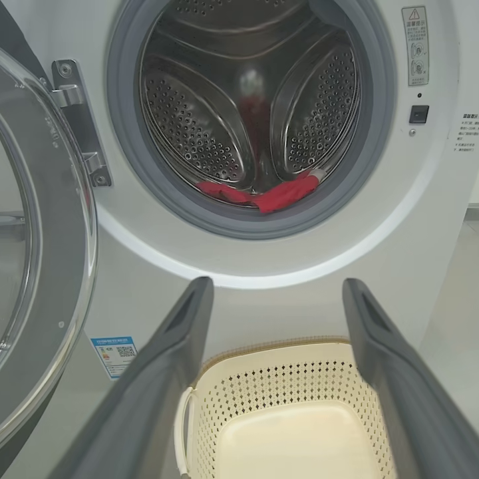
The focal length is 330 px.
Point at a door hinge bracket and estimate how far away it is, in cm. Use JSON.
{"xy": [69, 97], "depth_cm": 32.3}
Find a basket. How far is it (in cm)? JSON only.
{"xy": [279, 416], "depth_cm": 50.9}
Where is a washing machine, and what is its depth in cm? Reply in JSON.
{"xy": [126, 147], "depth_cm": 36.7}
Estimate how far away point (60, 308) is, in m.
0.276
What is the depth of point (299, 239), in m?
0.457
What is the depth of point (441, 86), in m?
0.362
